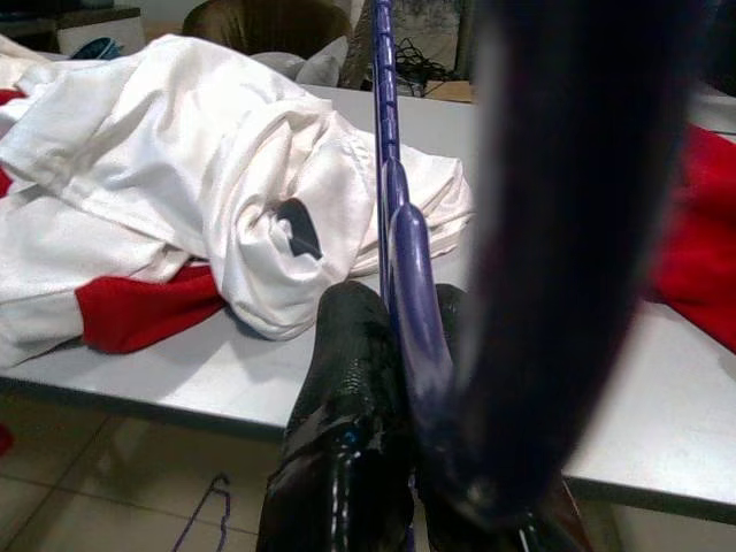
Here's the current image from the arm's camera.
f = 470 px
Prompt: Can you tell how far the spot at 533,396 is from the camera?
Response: 68 millimeters.

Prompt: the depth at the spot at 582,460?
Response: 237 millimeters.

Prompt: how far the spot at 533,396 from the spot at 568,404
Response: 19 millimeters.

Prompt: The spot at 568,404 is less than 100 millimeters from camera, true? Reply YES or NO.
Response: YES.

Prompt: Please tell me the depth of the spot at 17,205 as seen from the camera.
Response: 239 millimeters.

